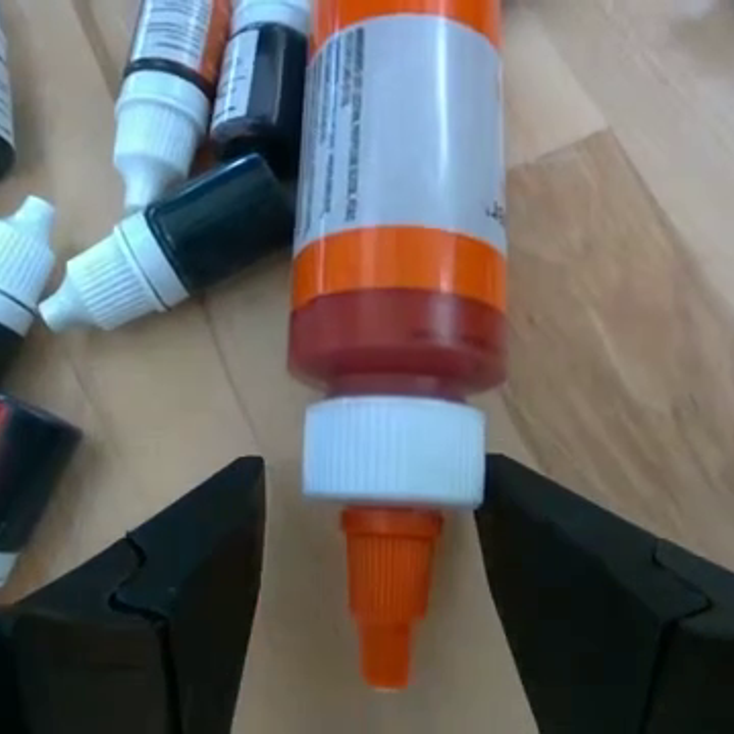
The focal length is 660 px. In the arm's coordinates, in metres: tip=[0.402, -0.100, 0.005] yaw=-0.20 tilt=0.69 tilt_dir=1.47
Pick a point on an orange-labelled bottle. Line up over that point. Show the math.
Orange-labelled bottle: at (398, 268)
Where the gripper would land: (375, 488)
Error right in the image ≈ 0.005 m
Error up in the image ≈ 0.026 m
Image right, in the arm's axes = (cos(yaw), sin(yaw)) = (cos(-0.20), sin(-0.20)) = (0.980, -0.199)
Image up, in the arm's axes = (-sin(yaw), cos(yaw)) = (0.199, 0.980)
Move = error right × image right + error up × image up = 0.005 × (0.980, -0.199) + 0.026 × (0.199, 0.980) = (0.010, 0.024) m
Goal = tip + move = (0.402, -0.100) + (0.010, 0.024) = (0.412, -0.076) m
Length of the move = √(0.010² + 0.024²) = 0.026 m
Lined up already (within 0.02 m)? 0.026 ≥ 0.02, so no
